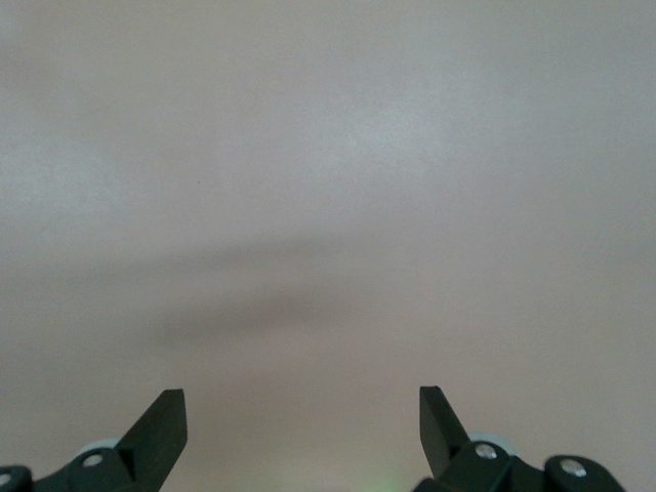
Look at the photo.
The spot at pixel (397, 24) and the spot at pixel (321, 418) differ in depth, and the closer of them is the spot at pixel (397, 24).
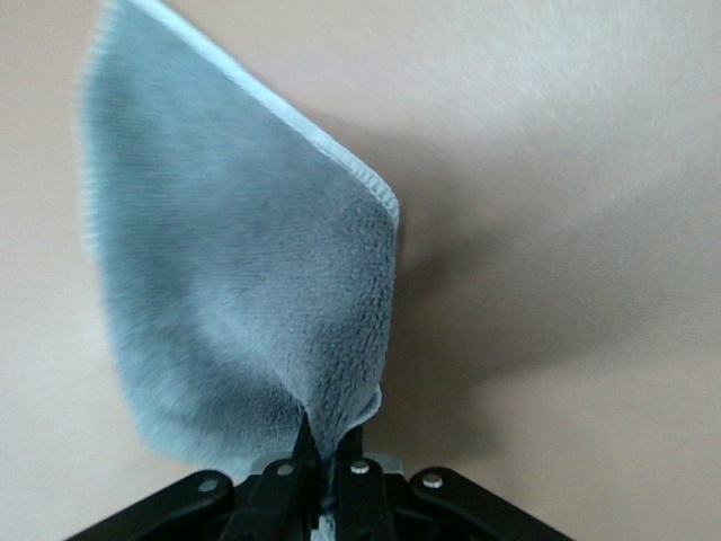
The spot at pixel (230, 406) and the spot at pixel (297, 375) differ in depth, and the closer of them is the spot at pixel (297, 375).
